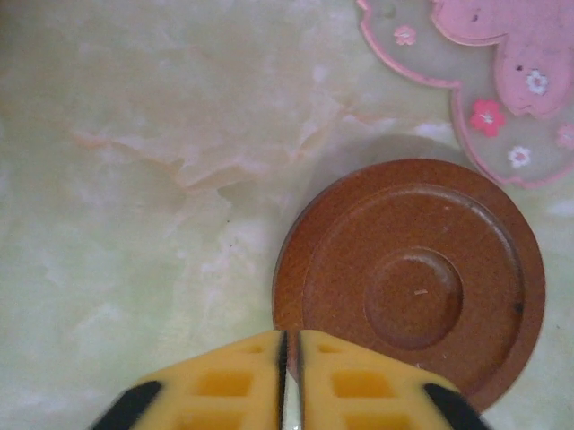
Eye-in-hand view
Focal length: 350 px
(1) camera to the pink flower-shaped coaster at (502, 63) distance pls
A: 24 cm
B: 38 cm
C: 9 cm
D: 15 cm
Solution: D
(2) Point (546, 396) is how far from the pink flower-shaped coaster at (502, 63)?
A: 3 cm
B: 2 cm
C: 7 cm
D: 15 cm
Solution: D
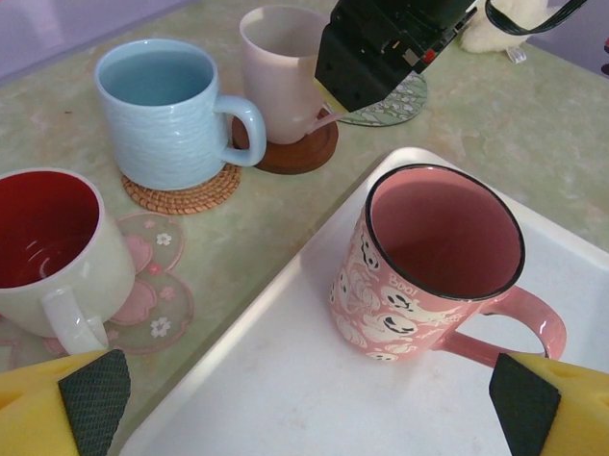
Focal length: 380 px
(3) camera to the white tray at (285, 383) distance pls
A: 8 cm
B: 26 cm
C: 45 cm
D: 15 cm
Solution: B
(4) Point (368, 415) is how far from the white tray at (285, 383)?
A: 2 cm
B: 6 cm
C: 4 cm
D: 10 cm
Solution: B
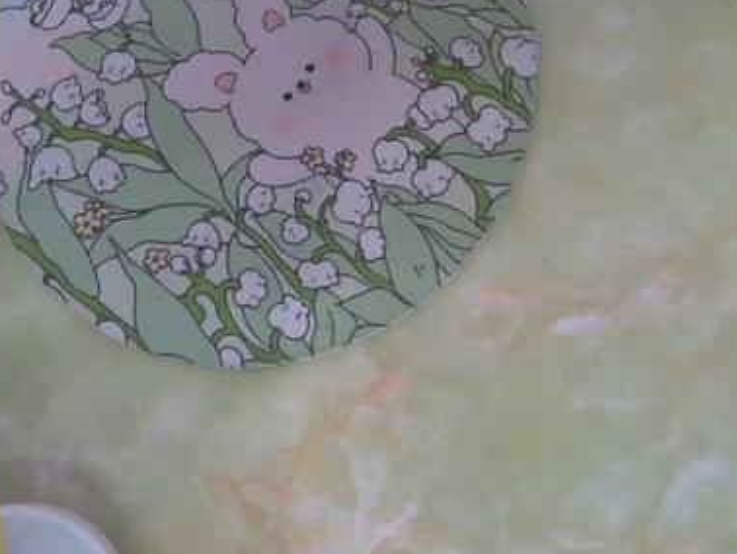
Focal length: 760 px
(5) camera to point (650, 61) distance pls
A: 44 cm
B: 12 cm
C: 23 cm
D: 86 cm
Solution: C
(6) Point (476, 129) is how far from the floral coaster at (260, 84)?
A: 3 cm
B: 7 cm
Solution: B
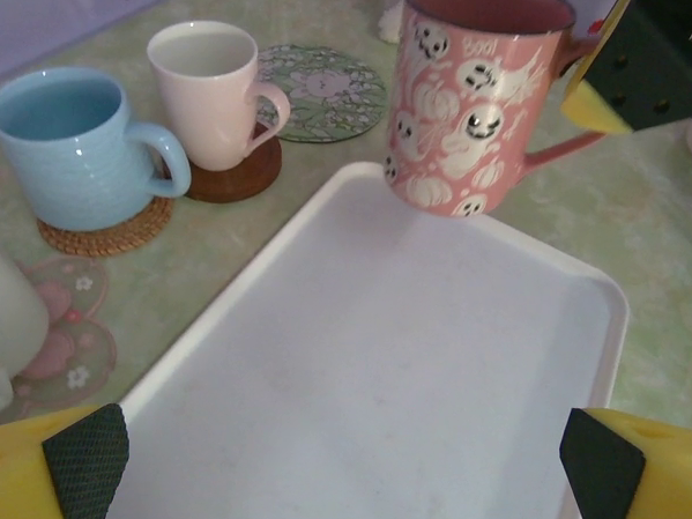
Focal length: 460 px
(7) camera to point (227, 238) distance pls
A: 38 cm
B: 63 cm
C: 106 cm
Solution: A
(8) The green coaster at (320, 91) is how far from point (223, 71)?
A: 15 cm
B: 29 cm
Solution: A
